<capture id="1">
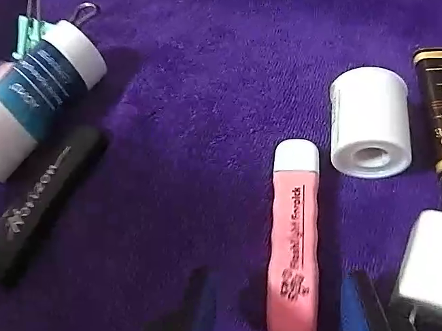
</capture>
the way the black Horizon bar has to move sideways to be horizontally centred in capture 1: right.
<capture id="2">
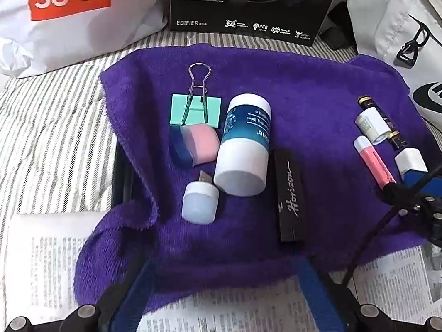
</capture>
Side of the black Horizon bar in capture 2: right.
